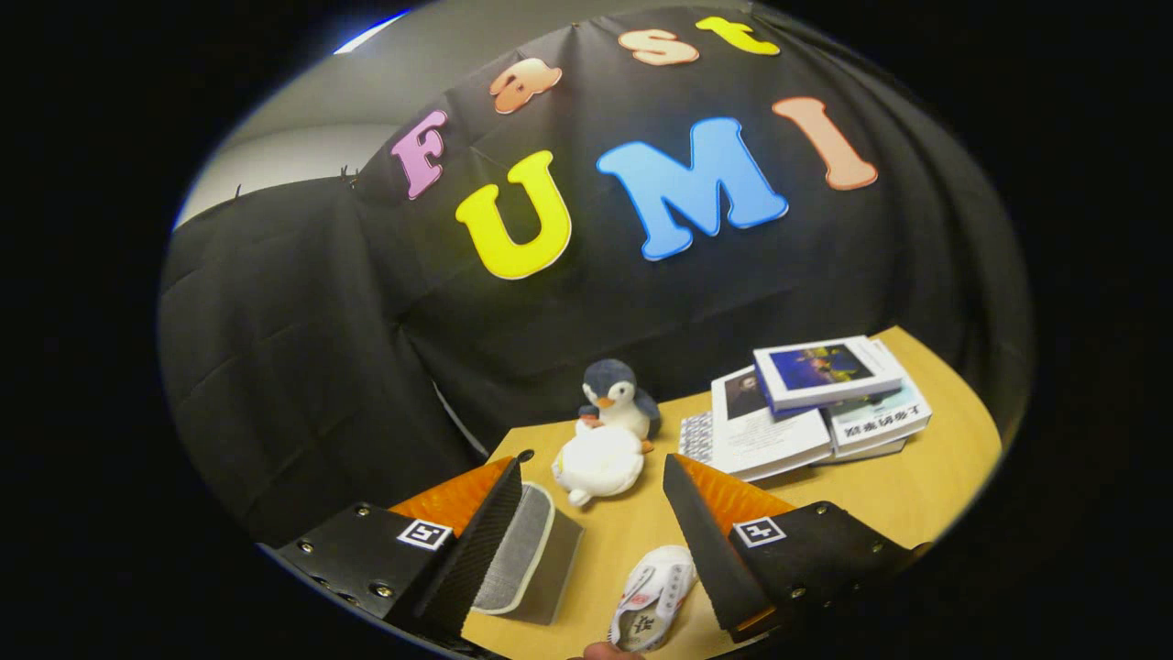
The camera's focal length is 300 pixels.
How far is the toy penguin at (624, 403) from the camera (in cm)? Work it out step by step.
True size ~ 14.9 cm
Edge pixels: (584, 392), (659, 414)
Apparent size = sqrt((659 - 584)**2 + (414 - 392)**2) = 78 px
Distance = focal length * true size / apparent size = 300 * 14.9 / 78 = 57.3 cm
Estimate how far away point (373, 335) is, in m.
0.918
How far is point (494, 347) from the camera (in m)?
0.891
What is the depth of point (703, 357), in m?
0.673
